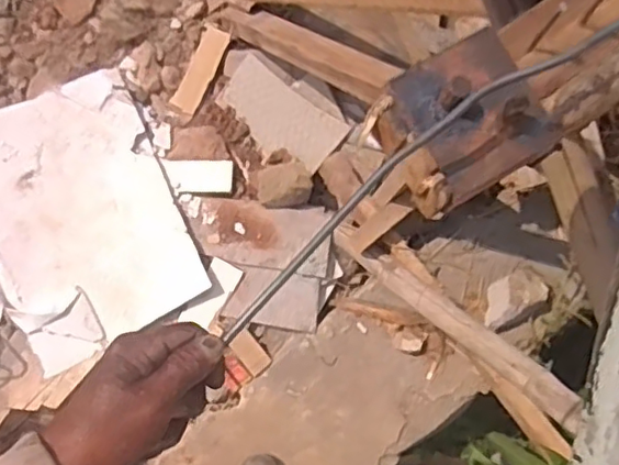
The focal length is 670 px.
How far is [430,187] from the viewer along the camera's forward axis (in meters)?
0.512

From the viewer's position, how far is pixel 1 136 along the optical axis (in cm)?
150.2

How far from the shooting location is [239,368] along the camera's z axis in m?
1.438

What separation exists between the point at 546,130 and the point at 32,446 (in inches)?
16.07

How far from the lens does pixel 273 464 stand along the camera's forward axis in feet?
4.384

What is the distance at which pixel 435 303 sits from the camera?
1335 mm

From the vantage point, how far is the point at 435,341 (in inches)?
57.85

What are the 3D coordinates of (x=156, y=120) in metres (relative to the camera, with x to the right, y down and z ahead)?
(-0.358, -0.251, 1.586)

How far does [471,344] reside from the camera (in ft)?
4.204

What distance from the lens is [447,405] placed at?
4.763 ft

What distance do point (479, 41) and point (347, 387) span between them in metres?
1.013

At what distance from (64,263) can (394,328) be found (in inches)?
29.08

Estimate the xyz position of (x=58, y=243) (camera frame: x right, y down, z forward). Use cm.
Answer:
(-55.8, 2.9, 147.2)

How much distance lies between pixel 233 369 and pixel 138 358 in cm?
106.1

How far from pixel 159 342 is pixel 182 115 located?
1.245 meters

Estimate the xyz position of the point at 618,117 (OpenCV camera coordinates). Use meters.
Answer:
(0.690, -0.248, 1.611)

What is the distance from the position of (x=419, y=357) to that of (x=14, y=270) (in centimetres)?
90.1

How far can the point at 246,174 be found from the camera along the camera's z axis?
154.7cm
